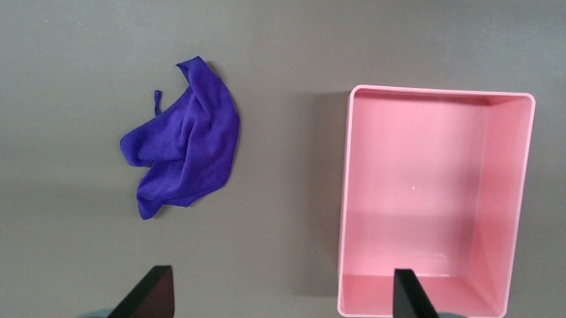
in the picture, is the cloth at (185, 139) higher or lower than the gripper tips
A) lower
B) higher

B

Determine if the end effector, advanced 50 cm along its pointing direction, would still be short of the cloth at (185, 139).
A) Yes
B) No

B

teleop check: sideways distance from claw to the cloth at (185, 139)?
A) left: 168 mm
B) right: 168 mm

A

